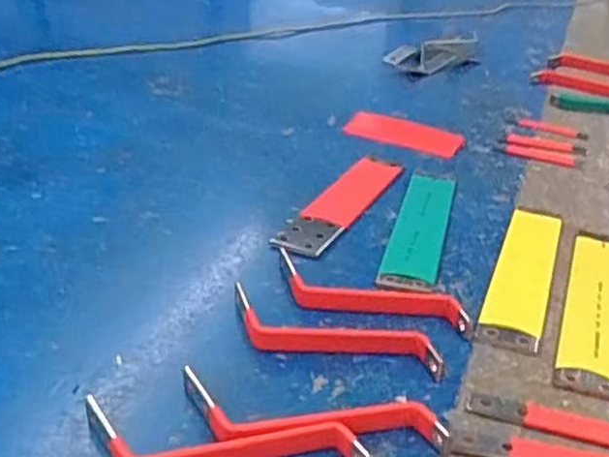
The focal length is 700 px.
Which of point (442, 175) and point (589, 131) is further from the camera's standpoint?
point (589, 131)

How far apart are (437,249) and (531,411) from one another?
1.093ft

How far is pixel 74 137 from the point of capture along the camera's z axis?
4.043ft

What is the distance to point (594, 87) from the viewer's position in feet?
5.809

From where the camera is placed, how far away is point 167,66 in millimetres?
1637

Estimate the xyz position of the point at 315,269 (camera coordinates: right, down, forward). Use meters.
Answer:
(0.015, 0.055, 0.934)

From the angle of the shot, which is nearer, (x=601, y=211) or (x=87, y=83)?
(x=601, y=211)

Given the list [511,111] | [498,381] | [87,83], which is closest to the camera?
[498,381]

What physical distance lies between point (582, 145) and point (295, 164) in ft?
2.083

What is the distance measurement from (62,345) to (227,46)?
106.0 cm

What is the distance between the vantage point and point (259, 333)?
79.0 centimetres

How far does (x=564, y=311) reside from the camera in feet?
2.862

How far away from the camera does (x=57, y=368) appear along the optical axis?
766 millimetres

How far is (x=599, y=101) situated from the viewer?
5.518ft

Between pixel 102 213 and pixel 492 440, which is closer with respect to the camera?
pixel 492 440

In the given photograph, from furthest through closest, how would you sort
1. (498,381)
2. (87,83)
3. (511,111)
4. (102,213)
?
(511,111) > (87,83) > (102,213) > (498,381)

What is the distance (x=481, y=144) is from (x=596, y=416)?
772 millimetres

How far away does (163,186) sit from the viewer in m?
1.152

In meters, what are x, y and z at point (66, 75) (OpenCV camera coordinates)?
(-0.457, -0.297, 1.421)

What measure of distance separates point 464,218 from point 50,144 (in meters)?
0.687

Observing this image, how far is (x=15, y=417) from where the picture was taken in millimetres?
705

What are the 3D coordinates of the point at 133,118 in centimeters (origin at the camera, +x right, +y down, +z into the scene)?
(-31.1, -20.1, 132.8)

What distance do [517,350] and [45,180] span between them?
0.733m
